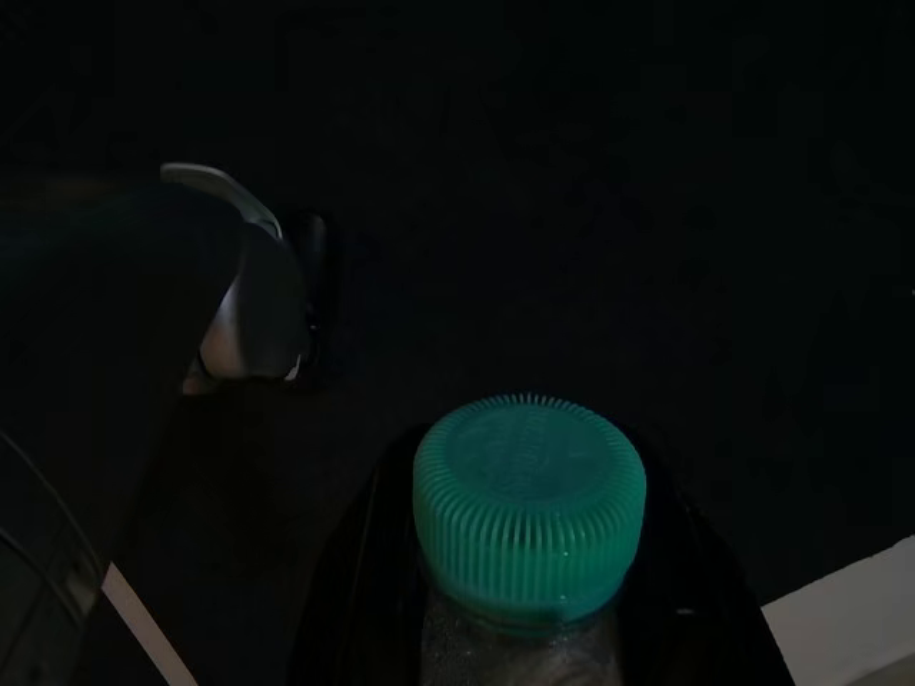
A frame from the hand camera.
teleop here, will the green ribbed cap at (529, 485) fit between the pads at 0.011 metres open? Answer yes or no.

no

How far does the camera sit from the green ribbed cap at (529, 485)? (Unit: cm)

approximately 6.6 centimetres

